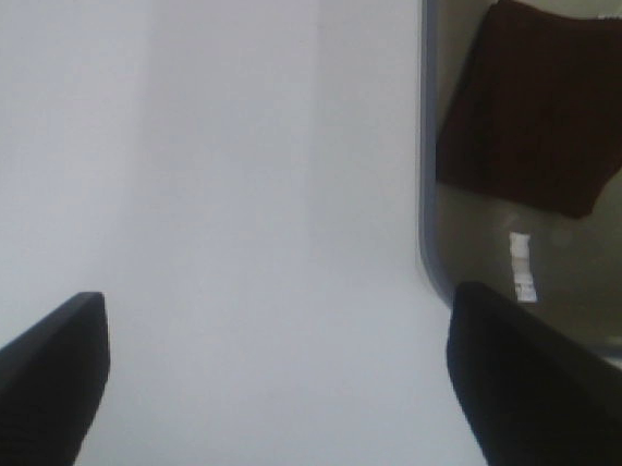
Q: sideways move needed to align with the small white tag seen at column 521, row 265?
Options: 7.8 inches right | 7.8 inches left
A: 7.8 inches right
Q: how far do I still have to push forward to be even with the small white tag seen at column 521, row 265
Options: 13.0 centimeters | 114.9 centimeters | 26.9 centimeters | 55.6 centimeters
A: 26.9 centimeters
